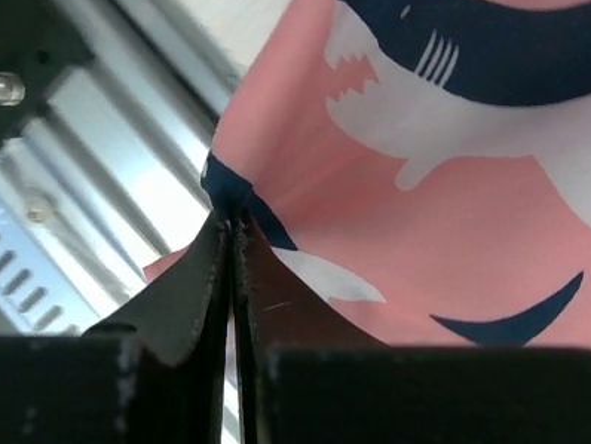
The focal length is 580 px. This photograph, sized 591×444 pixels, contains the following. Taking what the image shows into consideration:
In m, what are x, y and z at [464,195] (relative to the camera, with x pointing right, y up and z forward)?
(0.059, 0.010, 0.215)

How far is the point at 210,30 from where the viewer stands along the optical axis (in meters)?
0.230

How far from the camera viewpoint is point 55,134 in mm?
246

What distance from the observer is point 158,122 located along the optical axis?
23.5cm

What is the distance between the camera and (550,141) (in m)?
0.208

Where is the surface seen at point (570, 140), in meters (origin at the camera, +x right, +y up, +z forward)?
(0.093, 0.028, 0.207)

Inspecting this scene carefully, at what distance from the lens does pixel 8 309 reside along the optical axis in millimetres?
273

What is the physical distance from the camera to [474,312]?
223mm

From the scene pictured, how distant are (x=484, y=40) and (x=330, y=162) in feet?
0.216

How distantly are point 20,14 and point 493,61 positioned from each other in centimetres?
18.8

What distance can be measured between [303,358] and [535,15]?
196 mm

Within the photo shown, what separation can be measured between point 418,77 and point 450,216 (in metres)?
0.051

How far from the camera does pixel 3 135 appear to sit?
24.3 cm

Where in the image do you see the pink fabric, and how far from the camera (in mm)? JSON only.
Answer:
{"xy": [492, 167], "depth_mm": 212}

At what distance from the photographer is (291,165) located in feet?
0.651
